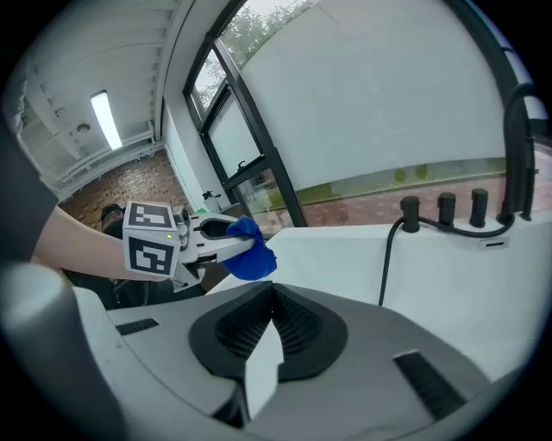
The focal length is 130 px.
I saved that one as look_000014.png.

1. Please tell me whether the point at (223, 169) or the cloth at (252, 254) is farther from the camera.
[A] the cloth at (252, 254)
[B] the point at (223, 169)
B
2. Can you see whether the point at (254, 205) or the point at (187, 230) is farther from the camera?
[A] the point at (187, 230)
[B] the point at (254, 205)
B
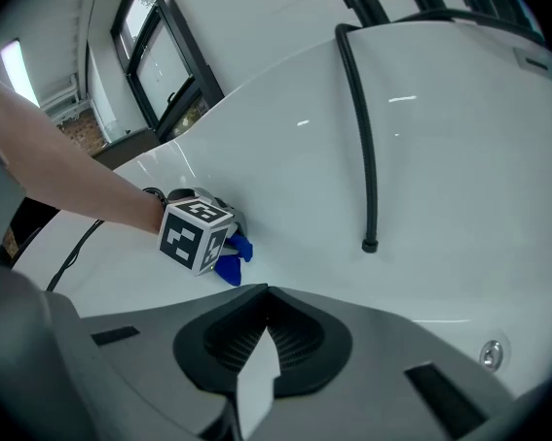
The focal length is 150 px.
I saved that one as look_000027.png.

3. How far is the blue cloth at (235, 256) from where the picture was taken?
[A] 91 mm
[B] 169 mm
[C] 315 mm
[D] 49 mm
C
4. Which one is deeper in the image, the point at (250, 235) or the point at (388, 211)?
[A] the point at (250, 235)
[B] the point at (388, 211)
A
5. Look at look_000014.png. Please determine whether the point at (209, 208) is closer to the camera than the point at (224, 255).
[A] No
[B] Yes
A
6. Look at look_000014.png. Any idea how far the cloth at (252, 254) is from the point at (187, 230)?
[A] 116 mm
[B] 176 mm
A
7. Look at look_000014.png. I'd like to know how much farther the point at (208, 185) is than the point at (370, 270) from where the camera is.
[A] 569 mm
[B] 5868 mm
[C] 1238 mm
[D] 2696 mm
C
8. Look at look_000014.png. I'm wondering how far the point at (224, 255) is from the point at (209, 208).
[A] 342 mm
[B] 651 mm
B
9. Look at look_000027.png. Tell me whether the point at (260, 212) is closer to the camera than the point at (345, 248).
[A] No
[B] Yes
A
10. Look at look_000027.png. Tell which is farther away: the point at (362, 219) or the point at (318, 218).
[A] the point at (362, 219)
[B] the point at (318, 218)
B
